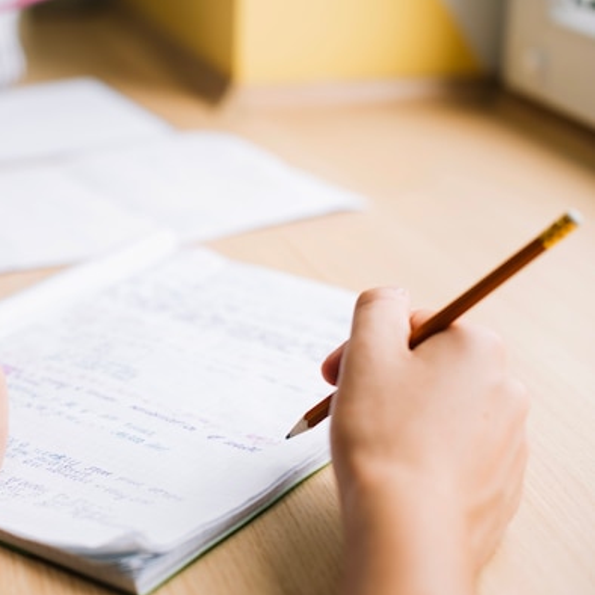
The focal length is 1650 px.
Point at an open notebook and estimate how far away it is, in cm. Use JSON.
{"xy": [147, 406], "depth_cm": 66.5}
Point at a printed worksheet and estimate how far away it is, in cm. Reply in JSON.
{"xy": [103, 204], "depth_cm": 92.1}
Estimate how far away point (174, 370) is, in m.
0.694
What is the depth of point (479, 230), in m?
0.868
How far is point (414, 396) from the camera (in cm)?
57.9
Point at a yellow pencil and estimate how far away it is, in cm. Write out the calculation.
Location: (465, 302)
Edge pixels: (287, 438), (577, 215)
Size in pixels = sqrt((577 - 287)**2 + (438 - 215)**2) = 366 px
True size ~ 12.9 cm
Distance from the camera = focal length * true size / size in pixels = 1650 * 12.9 / 366 = 58.2 cm
